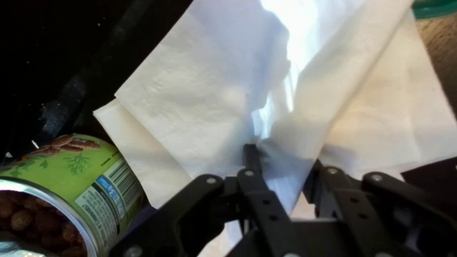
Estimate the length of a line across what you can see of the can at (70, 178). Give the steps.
Actual size: about 7.5 cm
Edge pixels: (34, 151), (129, 222)
Size in the image = sqrt((129 - 34)^2 + (222 - 151)^2) = 119 px
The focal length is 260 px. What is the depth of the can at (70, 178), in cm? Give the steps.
Depth = focal length * actual size / size in the image = 260 * 7.5 / 119 = 16.4 cm
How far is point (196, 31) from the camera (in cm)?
15.3
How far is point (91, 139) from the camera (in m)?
0.188
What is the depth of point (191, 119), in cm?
16.8
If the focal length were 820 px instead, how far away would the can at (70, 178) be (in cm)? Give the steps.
Depth = focal length * actual size / size in the image = 820 * 7.5 / 119 = 51.7 cm
